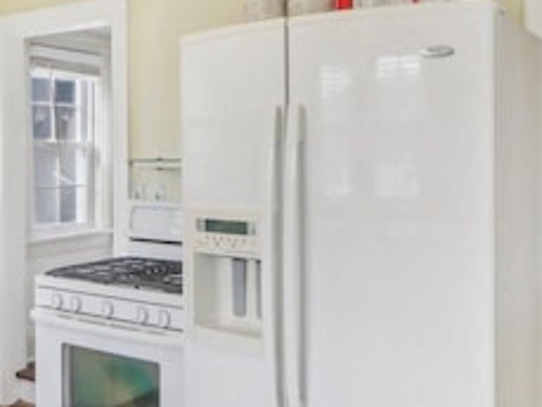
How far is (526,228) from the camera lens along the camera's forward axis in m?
2.26

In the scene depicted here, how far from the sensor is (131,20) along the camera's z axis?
3.28 metres

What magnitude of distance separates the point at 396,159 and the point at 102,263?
1.57m

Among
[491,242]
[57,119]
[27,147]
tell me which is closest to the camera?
[491,242]

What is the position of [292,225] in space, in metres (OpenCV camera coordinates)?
(0.05, 0.06, 2.04)

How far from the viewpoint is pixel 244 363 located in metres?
2.19

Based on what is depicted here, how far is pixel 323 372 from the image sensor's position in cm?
207

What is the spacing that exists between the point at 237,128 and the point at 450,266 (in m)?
0.71

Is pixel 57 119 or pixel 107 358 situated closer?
pixel 107 358

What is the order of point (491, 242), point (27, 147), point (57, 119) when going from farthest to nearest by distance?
point (57, 119)
point (27, 147)
point (491, 242)

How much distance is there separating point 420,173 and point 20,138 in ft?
8.37

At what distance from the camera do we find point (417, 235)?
1926 millimetres

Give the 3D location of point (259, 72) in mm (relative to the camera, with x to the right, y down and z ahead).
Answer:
(-43, -390, 2087)

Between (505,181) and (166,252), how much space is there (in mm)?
1716

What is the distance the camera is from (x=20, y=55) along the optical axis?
367cm

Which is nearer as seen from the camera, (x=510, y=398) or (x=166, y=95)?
(x=510, y=398)

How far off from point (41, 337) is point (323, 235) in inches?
53.4

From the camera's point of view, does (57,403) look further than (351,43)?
Yes

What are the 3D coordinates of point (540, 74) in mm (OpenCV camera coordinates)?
(848, -422, 2405)

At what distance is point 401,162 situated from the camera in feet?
6.30

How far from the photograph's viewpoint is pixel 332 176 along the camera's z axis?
2.01 metres

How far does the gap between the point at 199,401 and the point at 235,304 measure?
0.32 meters

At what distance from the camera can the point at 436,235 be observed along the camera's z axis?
6.25 feet
